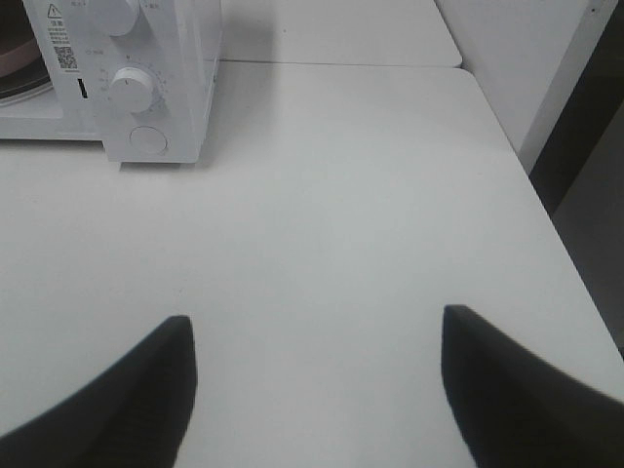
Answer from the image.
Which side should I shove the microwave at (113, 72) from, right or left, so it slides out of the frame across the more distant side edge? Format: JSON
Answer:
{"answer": "left"}
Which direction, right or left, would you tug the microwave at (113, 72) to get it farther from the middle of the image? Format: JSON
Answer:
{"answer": "left"}
